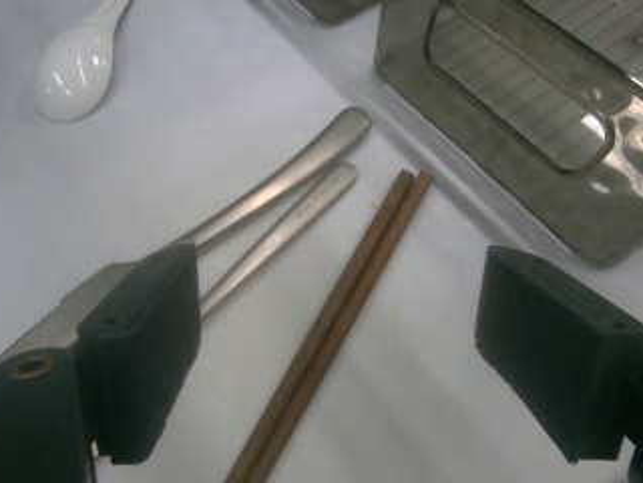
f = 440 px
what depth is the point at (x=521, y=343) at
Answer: Approx. 8.7 cm
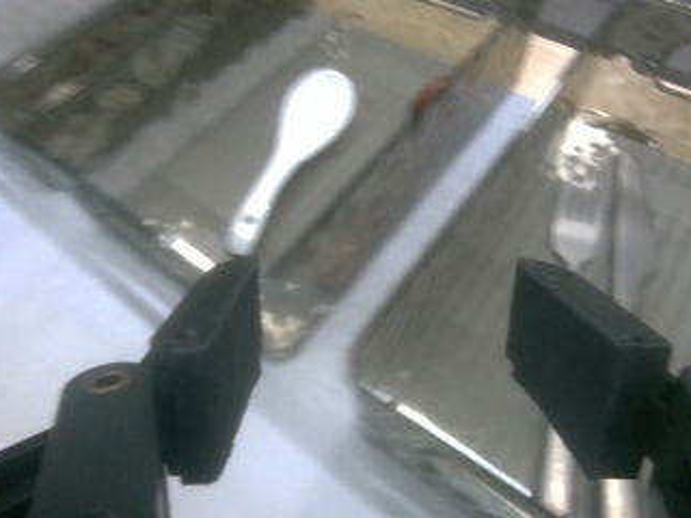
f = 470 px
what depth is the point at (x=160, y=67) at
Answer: Approx. 29.9 cm
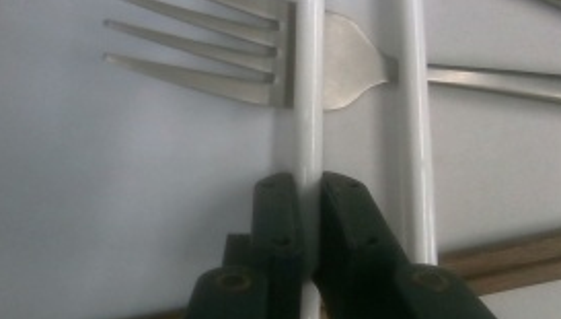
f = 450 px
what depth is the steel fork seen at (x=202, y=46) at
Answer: Approx. 10.0 cm
